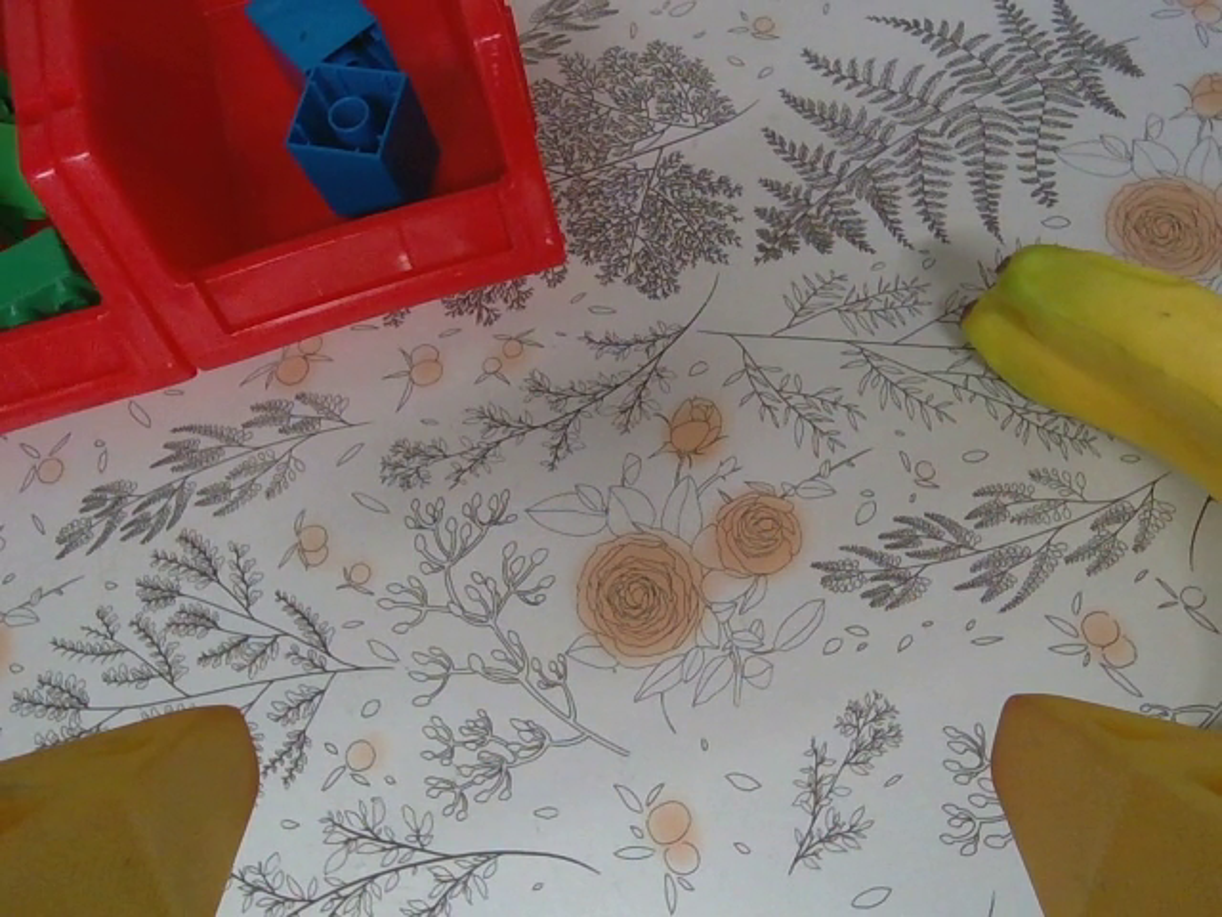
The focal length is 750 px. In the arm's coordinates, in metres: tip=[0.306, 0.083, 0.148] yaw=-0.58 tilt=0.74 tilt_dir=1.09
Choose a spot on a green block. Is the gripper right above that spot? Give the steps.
Green block: pixel (44, 285)
Spot straight below the gripper: (664, 710)
Gap right in the image ≈ -0.191 m
Gap up in the image ≈ 0.132 m
Image right, in the arm's axes = (cos(yaw), sin(yaw)) = (cos(-0.58), sin(-0.58)) = (0.836, -0.548)
Image up, in the arm's axes = (-sin(yaw), cos(yaw)) = (0.548, 0.836)
Move = gap right × image right + gap up × image up = -0.191 × (0.836, -0.548) + 0.132 × (0.548, 0.836) = (-0.087, 0.215) m
New position = tip + move = (0.306, 0.083) + (-0.087, 0.215) = (0.219, 0.298) m
Distance to move = √((-0.087)² + 0.215²) = 0.232 m
Lined up (within 0.02 m)? 0.232 ≥ 0.02, so no
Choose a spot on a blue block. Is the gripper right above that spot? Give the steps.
Blue block: pixel (363, 142)
Spot straight below the gripper: (664, 710)
Gap right in the image ≈ -0.086 m
Gap up in the image ≈ 0.172 m
Image right, in the arm's axes = (cos(yaw), sin(yaw)) = (cos(-0.58), sin(-0.58)) = (0.836, -0.548)
Image up, in the arm's axes = (-sin(yaw), cos(yaw)) = (0.548, 0.836)
Move = gap right × image right + gap up × image up = -0.086 × (0.836, -0.548) + 0.172 × (0.548, 0.836) = (0.022, 0.191) m
New position = tip + move = (0.306, 0.083) + (0.022, 0.191) = (0.328, 0.274) m
Distance to move = √(0.022² + 0.191²) = 0.192 m
Lined up (within 0.02 m)? 0.192 ≥ 0.02, so no
